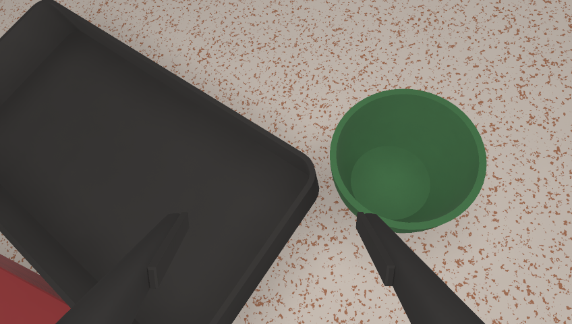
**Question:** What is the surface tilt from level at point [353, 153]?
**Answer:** 71°

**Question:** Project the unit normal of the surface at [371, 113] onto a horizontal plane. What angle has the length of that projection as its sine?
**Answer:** 87°

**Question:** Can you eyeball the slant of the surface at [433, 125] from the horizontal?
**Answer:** 84°

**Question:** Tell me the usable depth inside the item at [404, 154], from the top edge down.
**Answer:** 6.0cm

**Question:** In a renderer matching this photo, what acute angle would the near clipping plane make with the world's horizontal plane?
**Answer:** 21°

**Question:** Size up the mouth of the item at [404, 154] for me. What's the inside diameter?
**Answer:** 7.8cm

